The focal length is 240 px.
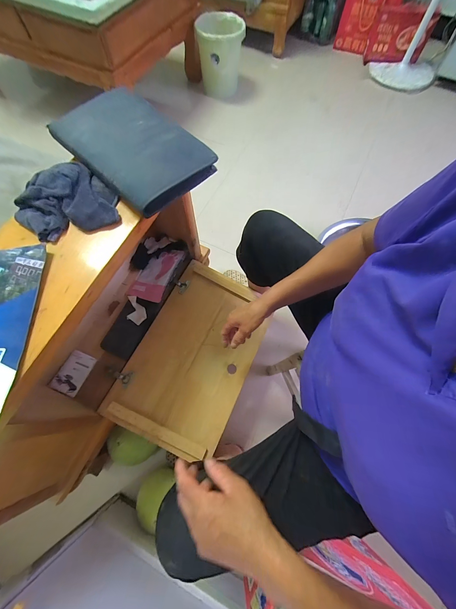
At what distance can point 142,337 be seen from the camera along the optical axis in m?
0.647

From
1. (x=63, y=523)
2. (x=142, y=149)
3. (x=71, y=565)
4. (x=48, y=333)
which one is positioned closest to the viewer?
(x=48, y=333)

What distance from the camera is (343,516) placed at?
35.7cm

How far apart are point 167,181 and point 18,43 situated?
1587 mm

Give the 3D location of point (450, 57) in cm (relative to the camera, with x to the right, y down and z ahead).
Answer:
(132.0, -146.6, 142.7)

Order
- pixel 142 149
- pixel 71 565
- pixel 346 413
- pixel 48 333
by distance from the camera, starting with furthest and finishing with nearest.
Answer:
pixel 71 565 > pixel 142 149 > pixel 48 333 > pixel 346 413

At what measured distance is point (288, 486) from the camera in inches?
14.21

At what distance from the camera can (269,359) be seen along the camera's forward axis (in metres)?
0.868

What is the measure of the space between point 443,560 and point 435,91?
233.1 centimetres

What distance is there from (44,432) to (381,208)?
2258mm

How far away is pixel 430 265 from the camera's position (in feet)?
0.666

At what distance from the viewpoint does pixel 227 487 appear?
281 mm

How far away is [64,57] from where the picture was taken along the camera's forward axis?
107.7cm

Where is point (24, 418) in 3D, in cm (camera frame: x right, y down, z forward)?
(-31.5, 17.6, 37.3)

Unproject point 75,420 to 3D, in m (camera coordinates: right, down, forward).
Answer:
(-0.312, 0.239, 0.494)

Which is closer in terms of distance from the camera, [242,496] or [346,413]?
[346,413]

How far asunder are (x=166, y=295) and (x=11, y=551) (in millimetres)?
832

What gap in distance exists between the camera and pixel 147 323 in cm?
66.0

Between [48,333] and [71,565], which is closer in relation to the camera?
[48,333]

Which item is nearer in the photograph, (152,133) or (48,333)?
(48,333)

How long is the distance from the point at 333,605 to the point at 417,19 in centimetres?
253.1

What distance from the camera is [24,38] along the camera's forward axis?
1093 millimetres

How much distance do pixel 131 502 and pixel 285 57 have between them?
2.620 m
